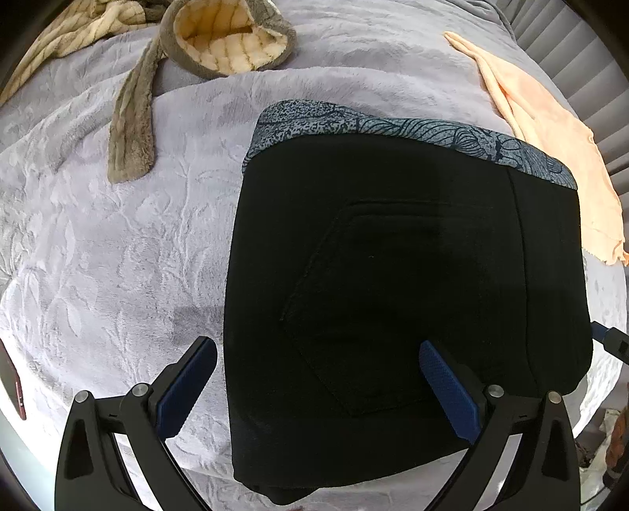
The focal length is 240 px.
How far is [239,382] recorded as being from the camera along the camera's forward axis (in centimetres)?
12.6

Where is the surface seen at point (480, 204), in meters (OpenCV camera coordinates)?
(0.124, -0.047, 0.146)

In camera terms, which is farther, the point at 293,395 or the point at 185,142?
the point at 185,142

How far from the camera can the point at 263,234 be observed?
14.0 cm

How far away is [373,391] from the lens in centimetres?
12.5

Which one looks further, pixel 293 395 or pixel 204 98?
pixel 204 98

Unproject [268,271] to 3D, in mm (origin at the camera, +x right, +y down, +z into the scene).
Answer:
(-27, 3, 136)

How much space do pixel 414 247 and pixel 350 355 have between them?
0.245ft

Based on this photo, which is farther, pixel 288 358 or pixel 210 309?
pixel 210 309

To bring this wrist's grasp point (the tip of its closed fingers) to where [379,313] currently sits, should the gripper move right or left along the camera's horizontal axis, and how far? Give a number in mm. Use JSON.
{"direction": "right", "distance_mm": 37}

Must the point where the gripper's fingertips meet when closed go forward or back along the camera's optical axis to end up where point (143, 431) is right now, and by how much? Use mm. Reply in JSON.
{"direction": "back", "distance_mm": 87}

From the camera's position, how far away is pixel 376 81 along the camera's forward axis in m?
0.21

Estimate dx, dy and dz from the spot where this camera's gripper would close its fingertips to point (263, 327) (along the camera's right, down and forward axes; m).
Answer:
(-0.029, 0.000, 0.001)

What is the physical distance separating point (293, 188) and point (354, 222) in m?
0.04

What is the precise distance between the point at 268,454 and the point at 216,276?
0.15 m

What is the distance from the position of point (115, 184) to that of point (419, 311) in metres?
0.34

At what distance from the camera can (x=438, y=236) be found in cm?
14.1

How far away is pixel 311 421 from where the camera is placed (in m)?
0.12

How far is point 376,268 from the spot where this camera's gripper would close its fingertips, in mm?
49

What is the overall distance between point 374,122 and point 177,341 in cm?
25.1

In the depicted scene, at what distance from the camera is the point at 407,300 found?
0.13m

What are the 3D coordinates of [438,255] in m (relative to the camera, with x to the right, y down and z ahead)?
(0.077, -0.007, 0.139)

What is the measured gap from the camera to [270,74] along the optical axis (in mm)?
207

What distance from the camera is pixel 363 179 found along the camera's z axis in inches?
5.71

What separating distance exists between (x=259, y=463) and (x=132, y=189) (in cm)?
29.6
